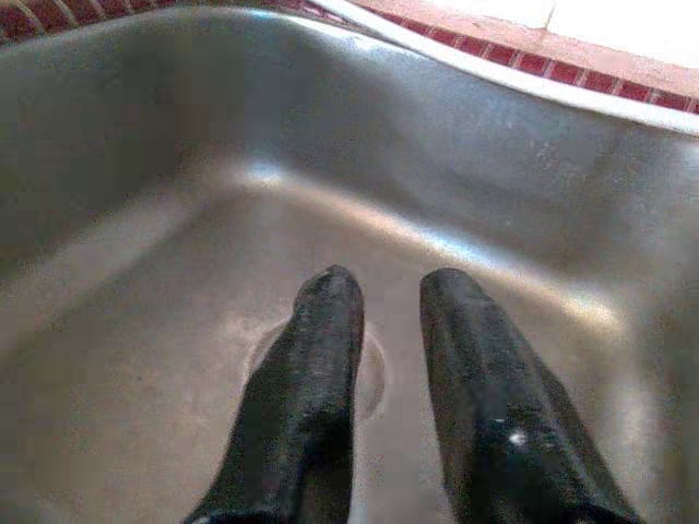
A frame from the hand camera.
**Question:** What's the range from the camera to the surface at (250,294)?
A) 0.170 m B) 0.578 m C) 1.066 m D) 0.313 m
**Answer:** D

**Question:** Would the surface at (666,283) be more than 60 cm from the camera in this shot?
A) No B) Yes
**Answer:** A

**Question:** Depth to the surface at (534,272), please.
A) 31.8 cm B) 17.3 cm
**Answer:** A

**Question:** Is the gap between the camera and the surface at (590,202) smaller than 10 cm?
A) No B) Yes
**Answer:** A

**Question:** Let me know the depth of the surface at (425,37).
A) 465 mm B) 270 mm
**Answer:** B

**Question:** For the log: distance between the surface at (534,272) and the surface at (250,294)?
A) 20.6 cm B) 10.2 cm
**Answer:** A

